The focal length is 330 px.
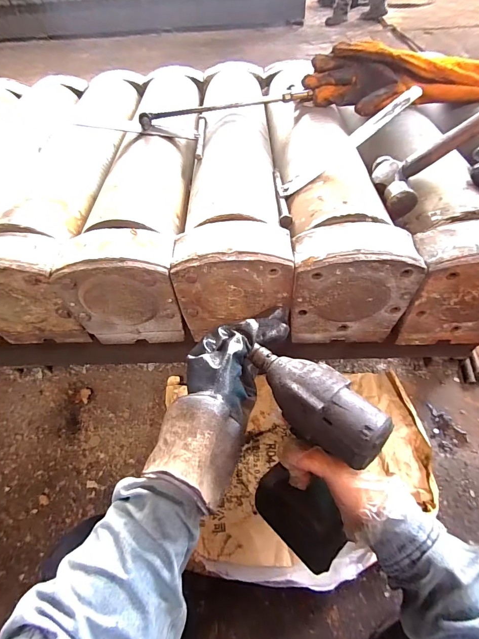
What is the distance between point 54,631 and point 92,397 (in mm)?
741

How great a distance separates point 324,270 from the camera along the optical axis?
409mm

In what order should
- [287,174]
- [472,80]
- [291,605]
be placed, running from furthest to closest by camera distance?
1. [291,605]
2. [472,80]
3. [287,174]

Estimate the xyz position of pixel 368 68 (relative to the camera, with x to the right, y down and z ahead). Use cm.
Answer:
(24.3, -47.7, 61.6)

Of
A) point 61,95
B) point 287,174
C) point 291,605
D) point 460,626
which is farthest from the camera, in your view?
point 61,95

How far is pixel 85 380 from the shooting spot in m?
0.958

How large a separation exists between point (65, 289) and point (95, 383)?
1.945 feet

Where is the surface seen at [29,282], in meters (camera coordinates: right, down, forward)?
(-0.283, -0.052, 0.435)

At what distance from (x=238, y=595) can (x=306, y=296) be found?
64.1 centimetres

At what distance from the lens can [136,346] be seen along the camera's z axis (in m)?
1.000

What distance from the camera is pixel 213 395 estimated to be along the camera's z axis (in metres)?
0.335

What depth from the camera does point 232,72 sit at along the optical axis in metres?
0.812

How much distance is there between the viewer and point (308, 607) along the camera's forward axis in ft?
2.272

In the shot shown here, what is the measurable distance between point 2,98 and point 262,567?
1.244 metres

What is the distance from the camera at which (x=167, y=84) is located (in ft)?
2.608

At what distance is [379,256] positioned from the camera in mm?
400

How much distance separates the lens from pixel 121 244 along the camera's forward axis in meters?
0.422

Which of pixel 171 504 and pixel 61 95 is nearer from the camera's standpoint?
pixel 171 504

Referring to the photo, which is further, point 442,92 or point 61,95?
point 61,95

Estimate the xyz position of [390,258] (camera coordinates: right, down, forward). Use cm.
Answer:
(17.8, -7.4, 40.0)

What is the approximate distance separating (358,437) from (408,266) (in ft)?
0.745

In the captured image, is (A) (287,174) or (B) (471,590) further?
(A) (287,174)

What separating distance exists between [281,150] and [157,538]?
2.066ft
